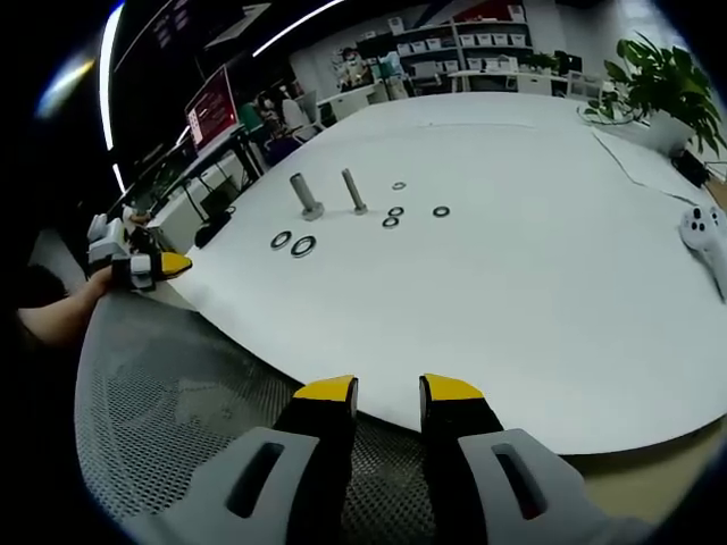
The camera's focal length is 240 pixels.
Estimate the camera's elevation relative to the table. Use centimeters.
15.5 cm
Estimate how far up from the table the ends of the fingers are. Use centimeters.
2.6 cm
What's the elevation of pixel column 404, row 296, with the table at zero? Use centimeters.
0.0 cm
